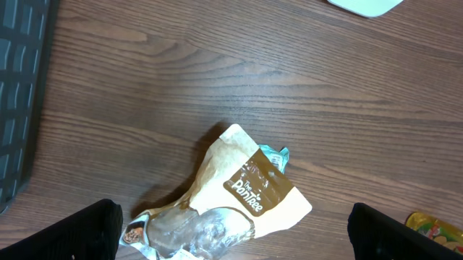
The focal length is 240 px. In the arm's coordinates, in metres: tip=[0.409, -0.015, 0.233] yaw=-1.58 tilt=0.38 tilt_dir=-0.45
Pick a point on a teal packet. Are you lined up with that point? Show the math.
Teal packet: at (278, 157)
Where the gripper would land: (203, 134)
Error right in the image ≈ 0.104 m
Error up in the image ≈ -0.032 m
Image right, in the arm's axes = (cos(yaw), sin(yaw)) = (cos(-1.58), sin(-1.58)) = (-0.009, -1.000)
Image up, in the arm's axes = (-sin(yaw), cos(yaw)) = (1.000, -0.009)
Move = error right × image right + error up × image up = 0.104 × (-0.009, -1.000) + (-0.032) × (1.000, -0.009) = (-0.033, -0.104) m
New position = tip + move = (0.409, -0.015) + (-0.033, -0.104) = (0.376, -0.119) m
Distance to move = √((-0.033)² + (-0.104)²) = 0.109 m
Lined up (within 0.02 m)? 0.109 ≥ 0.02, so no
